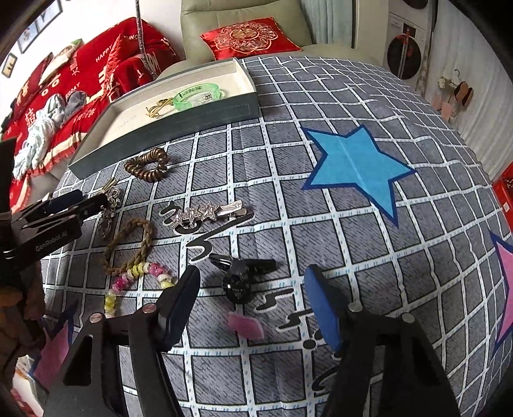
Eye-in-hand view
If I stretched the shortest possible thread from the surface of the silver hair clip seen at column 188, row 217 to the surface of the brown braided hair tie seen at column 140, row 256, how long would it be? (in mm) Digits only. 11
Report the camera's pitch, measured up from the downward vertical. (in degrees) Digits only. 33
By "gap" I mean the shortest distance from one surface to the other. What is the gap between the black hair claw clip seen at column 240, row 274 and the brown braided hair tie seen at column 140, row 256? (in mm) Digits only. 55
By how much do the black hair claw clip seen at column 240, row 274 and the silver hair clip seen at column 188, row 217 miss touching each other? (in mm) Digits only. 26
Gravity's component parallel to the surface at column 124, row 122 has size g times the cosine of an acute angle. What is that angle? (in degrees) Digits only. 89
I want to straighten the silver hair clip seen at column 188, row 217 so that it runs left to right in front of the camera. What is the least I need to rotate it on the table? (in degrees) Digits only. 3
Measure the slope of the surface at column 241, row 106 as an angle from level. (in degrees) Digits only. 89
